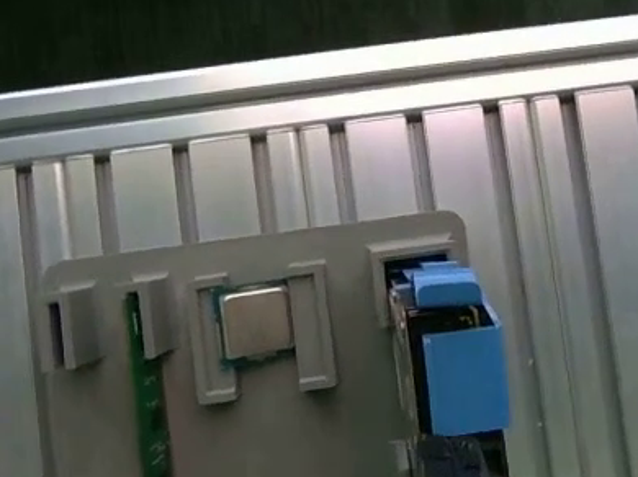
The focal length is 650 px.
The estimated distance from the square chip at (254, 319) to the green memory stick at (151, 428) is 2.6 inches.
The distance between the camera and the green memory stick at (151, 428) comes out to 11.4 inches.
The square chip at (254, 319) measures 1.2 inches across.
